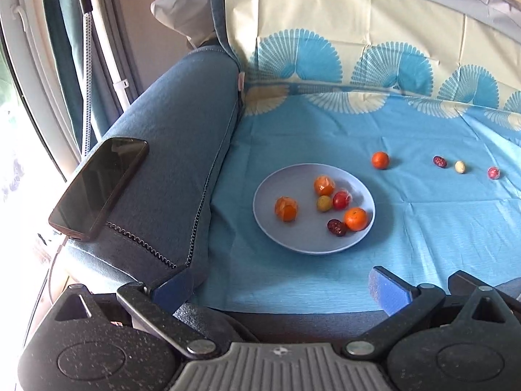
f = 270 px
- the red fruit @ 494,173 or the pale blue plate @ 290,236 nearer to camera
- The pale blue plate.
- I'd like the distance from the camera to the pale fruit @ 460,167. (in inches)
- 19.9 in.
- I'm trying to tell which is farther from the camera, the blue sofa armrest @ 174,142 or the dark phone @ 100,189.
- The blue sofa armrest.
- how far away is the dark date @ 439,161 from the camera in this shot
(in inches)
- 20.6 in.
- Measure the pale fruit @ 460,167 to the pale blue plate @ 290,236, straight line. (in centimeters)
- 41.7 cm.
